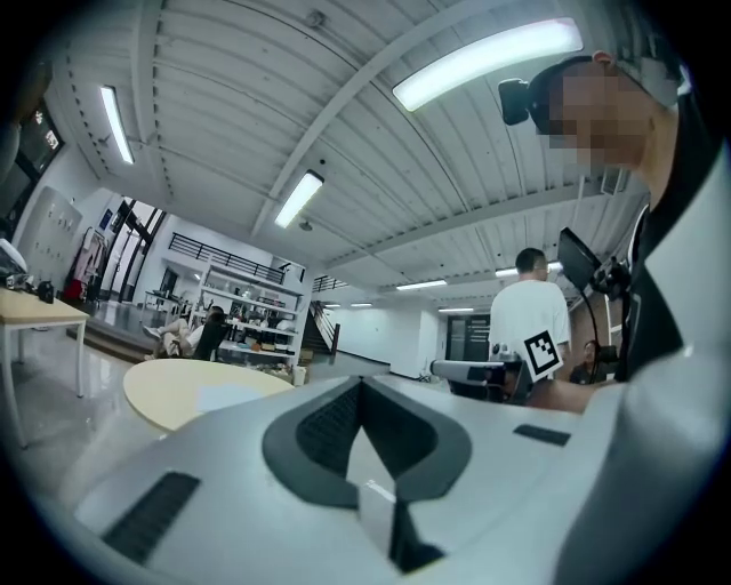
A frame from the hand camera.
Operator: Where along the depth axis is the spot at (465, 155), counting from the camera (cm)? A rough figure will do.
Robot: 122
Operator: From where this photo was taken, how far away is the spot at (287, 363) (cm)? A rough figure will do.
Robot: 321
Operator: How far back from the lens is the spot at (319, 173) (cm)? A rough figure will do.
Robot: 171
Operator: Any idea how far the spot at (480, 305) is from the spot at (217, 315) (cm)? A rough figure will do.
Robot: 613
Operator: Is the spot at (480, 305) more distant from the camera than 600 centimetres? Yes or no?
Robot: No
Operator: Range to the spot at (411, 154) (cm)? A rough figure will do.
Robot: 135
